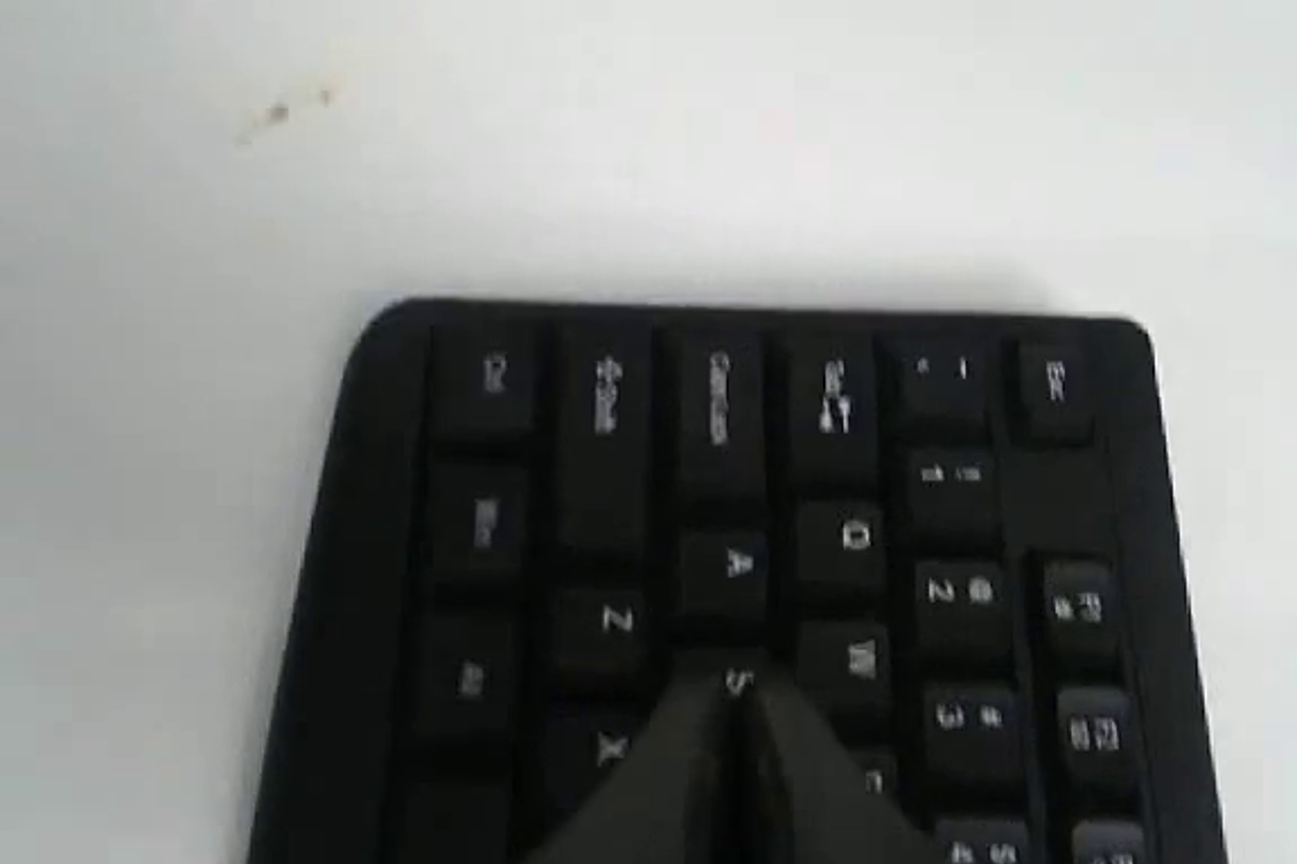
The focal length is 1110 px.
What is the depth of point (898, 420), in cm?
18.5
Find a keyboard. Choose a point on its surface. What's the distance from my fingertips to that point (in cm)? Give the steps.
Where the fingertips would meet: pixel (735, 807), depth: about 12.0 cm
Keyboard: pixel (583, 506), depth: about 17.6 cm
Ahead = object depth - fingertip depth = 17.6 - 12.0 = 5.6 cm
Right of the fingertips: about -2.3 cm
Down from the fingertips: about -3.2 cm
Straight-line distance = sqrt(ahead^2 + right^2 + down^2) = sqrt(5.6^2 + (-2.3)^2 + (-3.2)^2) = 6.8 cm
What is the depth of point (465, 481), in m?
0.178
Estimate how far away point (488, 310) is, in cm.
19.2
